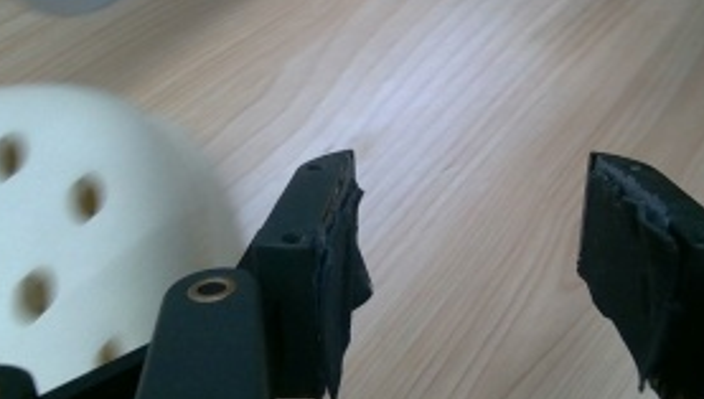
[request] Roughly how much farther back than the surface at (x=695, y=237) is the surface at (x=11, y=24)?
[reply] 14.4 cm
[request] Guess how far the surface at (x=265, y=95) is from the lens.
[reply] 20.7 cm
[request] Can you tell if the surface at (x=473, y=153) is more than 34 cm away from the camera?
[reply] no
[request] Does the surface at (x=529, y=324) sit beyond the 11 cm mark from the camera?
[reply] yes
